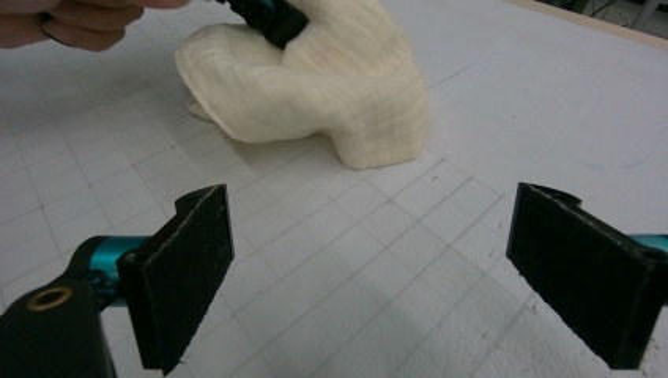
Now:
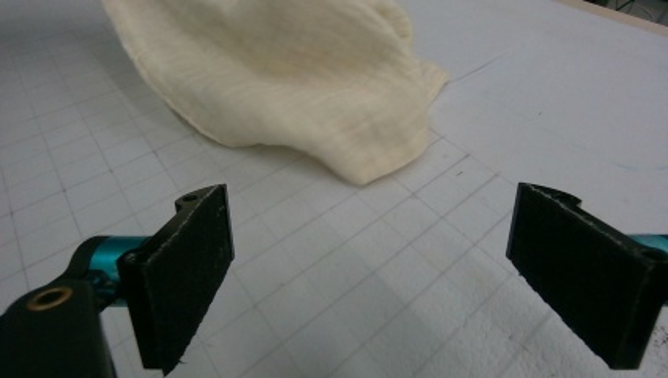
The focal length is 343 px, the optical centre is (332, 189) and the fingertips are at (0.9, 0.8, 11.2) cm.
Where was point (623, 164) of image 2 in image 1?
[592, 164]
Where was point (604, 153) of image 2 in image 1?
[574, 154]
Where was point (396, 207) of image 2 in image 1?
[373, 212]
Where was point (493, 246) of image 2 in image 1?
[467, 247]
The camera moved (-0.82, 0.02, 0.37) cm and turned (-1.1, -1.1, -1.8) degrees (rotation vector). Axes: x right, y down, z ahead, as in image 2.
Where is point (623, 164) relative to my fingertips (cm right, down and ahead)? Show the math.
In image 1: (592, 164)
Lens distortion: small
With the camera's turn undone = (592, 164) rotated by (1.1, 1.1, 1.8) degrees = (604, 165)
Disparity in x = 604 - 623 = -19 px
Pixels from centre = 604 - 332 = 272 px
Depth = (focal length * move right - pixels from centre * move ahead) / disparity = (343 * (-0.82) - 272 * 0.37) / (-19) = (-281.26 - 100.64) / (-19) = -381.9 / (-19) = 20.1 cm
Right of the camera ≈ 17.2 cm
Down from the camera ≈ -1.5 cm
From the fingertips = (right, down, depth) - fingertips = (17.2, -1.5, 20.1) - (0.9, 0.8, 11.2) = (16.3, -2.3, 8.9) cm
Between the fingers? no
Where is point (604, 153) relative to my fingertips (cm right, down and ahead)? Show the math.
In image 1: (574, 154)
Lens distortion: small
With the camera's turn undone = (574, 154) rotated by (1.1, 1.1, 1.8) degrees = (586, 155)
Disparity in x = 586 - 604 = -18 px
Pixels from centre = 586 - 332 = 254 px
Depth = (focal length * move right - pixels from centre * move ahead) / disparity = (343 * (-0.82) - 254 * 0.37) / (-18) = (-281.26 - 93.98) / (-18) = -375.24 / (-18) = 20.8 cm
Right of the camera ≈ 16.7 cm
Down from the camera ≈ -2.2 cm
From the fingertips = (right, down, depth) - fingertips = (16.7, -2.2, 20.8) - (0.9, 0.8, 11.2) = (15.8, -3.0, 9.6) cm
Between the fingers? no
